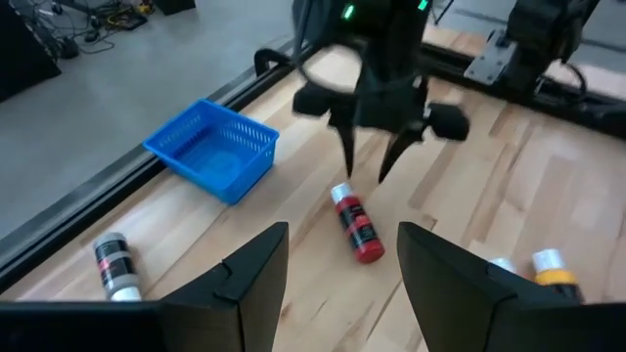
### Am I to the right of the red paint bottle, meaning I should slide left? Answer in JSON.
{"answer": false}

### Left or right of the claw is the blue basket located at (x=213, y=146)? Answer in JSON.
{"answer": "left"}

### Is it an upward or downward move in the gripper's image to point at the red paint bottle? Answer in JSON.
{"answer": "down"}

